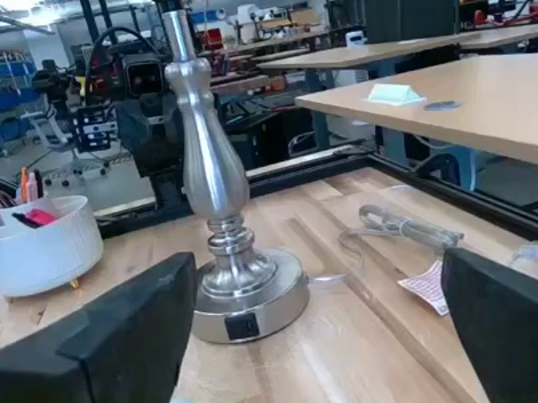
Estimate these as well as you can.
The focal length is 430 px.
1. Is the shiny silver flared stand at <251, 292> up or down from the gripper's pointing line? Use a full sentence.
In the gripper frame, pointing straight at the shiny silver flared stand at <251, 292> requires the gripper to move down.
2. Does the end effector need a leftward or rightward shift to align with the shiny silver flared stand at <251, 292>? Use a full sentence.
To bring the tool in line with the shiny silver flared stand at <251, 292>, nudge it left.
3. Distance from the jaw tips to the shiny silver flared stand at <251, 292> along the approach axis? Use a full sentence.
The remaining forward travel before the fingers are even with the shiny silver flared stand at <251, 292> is 9.8 inches.
